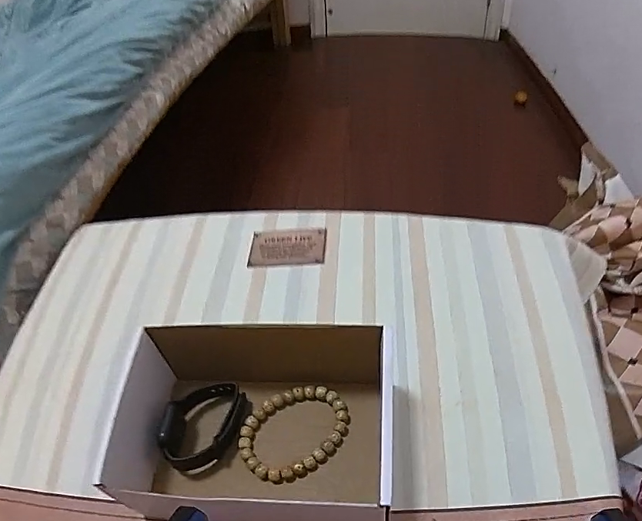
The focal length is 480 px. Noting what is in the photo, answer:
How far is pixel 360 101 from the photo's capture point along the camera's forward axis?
5.469 feet

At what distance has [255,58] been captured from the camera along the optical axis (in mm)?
2115

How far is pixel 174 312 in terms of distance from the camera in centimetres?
42.5

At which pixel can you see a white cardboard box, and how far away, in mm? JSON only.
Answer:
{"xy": [386, 442], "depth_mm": 244}

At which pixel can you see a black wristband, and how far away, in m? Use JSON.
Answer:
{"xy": [202, 430], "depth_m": 0.335}

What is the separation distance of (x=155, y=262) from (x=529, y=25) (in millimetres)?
1953

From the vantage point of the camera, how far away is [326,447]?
309 millimetres

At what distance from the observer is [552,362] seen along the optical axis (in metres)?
0.35

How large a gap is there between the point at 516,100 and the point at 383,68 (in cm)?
57.4

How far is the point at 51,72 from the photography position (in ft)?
2.23

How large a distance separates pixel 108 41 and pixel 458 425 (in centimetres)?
86.8

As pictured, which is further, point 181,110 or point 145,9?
point 181,110

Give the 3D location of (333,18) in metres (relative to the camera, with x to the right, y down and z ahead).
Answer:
(0.014, -1.247, 2.202)

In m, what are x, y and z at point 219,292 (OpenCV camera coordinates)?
(-0.094, 0.027, 0.436)

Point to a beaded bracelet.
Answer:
[294, 430]

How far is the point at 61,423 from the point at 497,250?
434mm

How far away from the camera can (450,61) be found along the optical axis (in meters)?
1.93

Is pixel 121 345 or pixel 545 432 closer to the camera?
pixel 545 432

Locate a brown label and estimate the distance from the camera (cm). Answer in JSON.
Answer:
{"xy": [288, 249], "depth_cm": 46.4}

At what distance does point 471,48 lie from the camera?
207.6cm

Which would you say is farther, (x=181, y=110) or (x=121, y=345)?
(x=181, y=110)
